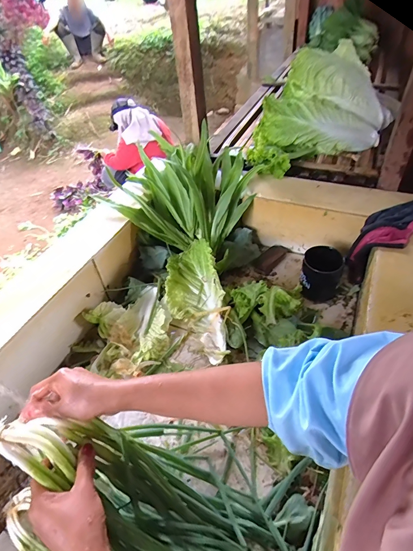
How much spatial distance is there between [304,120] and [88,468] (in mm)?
772

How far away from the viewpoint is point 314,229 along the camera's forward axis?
72.4 centimetres

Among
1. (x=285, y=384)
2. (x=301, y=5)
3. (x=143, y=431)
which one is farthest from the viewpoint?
(x=301, y=5)

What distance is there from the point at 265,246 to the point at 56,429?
0.60 metres

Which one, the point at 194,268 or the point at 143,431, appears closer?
the point at 143,431

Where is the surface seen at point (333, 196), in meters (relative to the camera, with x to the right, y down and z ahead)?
(0.268, -0.167, 0.691)

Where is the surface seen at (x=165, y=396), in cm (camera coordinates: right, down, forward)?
(-4.8, 14.3, 38.5)

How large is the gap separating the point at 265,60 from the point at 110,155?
4.353ft

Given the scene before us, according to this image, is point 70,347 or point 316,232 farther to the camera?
point 316,232

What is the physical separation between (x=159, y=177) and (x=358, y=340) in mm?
570

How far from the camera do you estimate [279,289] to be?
646 millimetres

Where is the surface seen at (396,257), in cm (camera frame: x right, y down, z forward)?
(33.2, -3.2, 57.0)

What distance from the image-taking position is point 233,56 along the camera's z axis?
95.16 inches

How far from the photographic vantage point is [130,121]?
1.93m

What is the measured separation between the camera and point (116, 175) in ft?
6.83

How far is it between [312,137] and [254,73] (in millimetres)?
1952

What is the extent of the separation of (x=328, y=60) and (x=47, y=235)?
203.7cm

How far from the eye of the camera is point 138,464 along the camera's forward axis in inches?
15.85

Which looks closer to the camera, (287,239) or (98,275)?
(98,275)

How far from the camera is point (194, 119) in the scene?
75.5cm

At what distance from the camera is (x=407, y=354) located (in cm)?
26.1

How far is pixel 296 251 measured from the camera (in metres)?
0.79

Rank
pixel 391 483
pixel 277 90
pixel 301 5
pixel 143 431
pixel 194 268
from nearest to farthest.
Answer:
pixel 391 483 < pixel 143 431 < pixel 194 268 < pixel 277 90 < pixel 301 5
